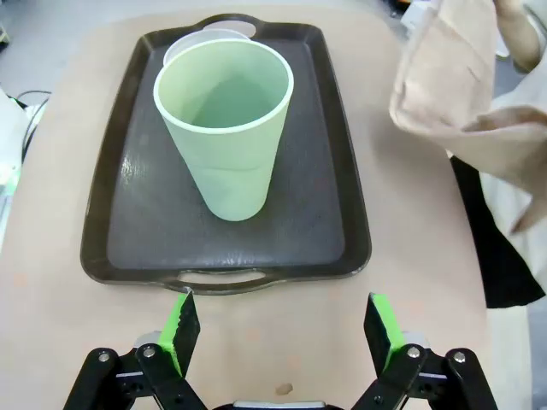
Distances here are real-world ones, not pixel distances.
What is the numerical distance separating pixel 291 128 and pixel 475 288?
0.927 feet

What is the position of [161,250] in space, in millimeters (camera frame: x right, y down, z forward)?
(-114, 38, 291)

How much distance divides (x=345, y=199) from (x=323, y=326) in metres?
0.130

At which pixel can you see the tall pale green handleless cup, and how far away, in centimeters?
(226, 137), 16.7 centimeters

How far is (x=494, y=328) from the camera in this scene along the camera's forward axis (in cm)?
100.5

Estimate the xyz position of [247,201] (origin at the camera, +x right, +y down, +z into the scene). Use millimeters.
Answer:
(-26, -10, 265)

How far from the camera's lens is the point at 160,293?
0.910 ft

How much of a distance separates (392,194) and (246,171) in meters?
0.192

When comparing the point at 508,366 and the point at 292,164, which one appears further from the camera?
the point at 508,366

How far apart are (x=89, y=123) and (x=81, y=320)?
256mm

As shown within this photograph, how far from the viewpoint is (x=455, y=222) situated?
1.057ft

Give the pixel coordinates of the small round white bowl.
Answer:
[202, 38]

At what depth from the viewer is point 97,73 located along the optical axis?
39.4 centimetres

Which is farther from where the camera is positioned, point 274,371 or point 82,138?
point 82,138

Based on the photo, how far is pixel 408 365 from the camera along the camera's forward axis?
0.084 meters

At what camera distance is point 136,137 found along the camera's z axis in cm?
34.4

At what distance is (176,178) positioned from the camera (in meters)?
0.324

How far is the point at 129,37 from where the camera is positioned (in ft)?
1.411

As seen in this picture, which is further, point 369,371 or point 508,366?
point 508,366
